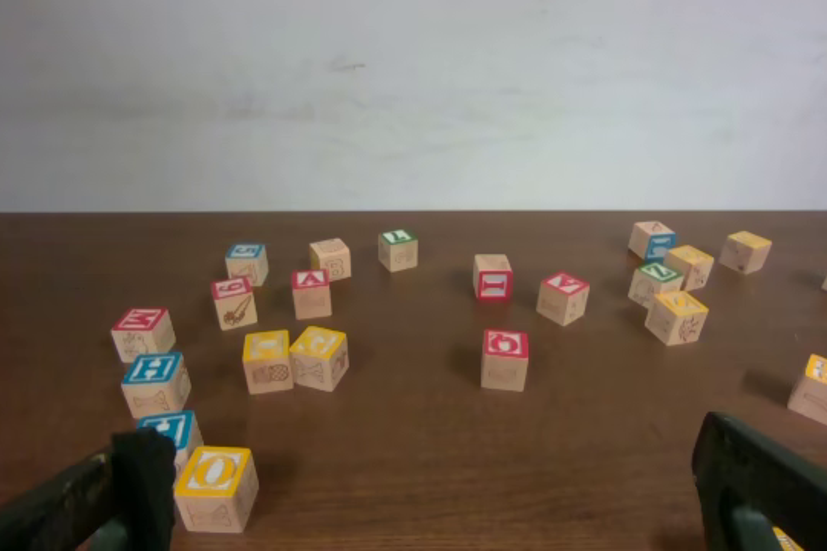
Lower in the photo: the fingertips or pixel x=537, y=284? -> the fingertips
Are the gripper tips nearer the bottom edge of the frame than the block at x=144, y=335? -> yes
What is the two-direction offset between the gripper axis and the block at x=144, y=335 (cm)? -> 20 centimetres to the left and 13 centimetres down
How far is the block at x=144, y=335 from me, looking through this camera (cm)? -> 36 centimetres
